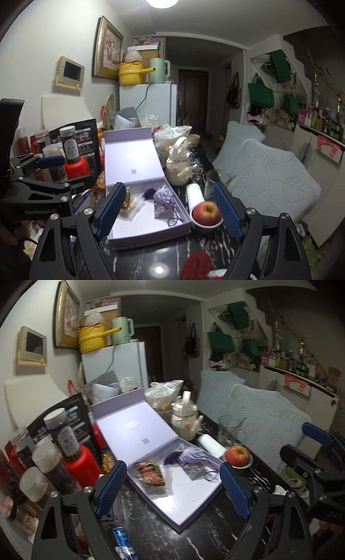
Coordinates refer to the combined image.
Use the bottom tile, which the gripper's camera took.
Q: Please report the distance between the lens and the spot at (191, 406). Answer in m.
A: Estimated at 0.470 m.
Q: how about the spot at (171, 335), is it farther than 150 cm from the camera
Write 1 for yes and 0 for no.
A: 1
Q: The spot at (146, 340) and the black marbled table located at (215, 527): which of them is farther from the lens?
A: Looks like the spot at (146, 340).
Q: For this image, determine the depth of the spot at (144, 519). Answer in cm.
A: About 26.9 cm.
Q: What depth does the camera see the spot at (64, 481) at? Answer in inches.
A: Estimated at 7.0 in.
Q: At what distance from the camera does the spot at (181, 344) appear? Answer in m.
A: 2.697 m from the camera.
